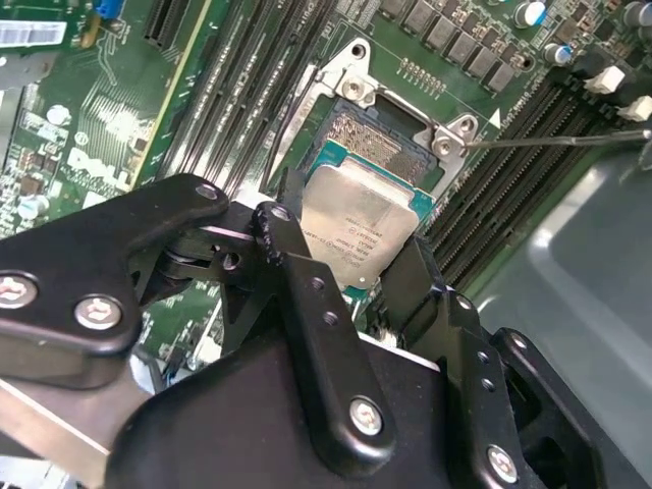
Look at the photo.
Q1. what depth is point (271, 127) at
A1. The estimated depth of point (271, 127) from the camera is 17.0 centimeters.

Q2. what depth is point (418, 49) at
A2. The estimated depth of point (418, 49) from the camera is 15.9 centimeters.

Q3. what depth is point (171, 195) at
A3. The estimated depth of point (171, 195) from the camera is 9.6 centimeters.

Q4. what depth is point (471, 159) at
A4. The estimated depth of point (471, 159) from the camera is 18.1 centimeters.

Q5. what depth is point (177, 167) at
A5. The estimated depth of point (177, 167) from the camera is 17.5 centimeters.

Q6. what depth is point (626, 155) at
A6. The estimated depth of point (626, 155) from the camera is 17.5 centimeters.

